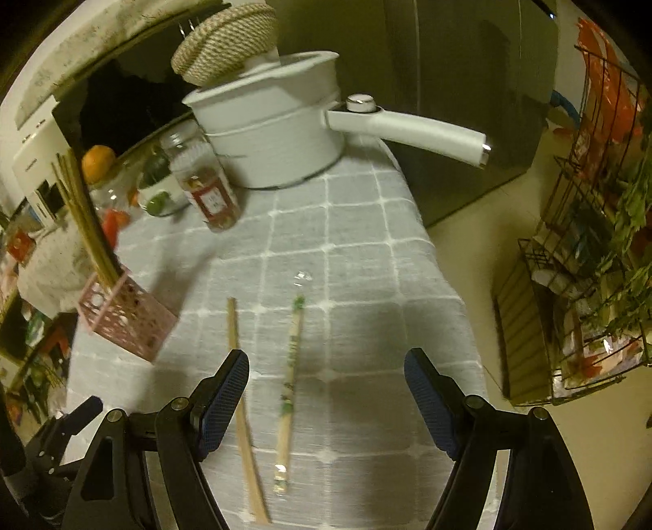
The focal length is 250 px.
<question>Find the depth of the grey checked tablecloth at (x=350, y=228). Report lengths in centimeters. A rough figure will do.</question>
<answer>I'd say 29cm.</answer>
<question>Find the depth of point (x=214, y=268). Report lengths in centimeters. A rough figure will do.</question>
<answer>I'd say 29cm.</answer>
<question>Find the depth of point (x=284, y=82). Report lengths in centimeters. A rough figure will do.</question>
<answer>I'd say 21cm.</answer>
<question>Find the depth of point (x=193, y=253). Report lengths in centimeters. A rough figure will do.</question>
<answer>I'd say 31cm.</answer>
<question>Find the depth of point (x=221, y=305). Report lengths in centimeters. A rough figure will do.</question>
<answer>I'd say 26cm.</answer>
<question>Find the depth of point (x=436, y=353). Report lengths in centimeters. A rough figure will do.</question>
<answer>I'd say 20cm.</answer>
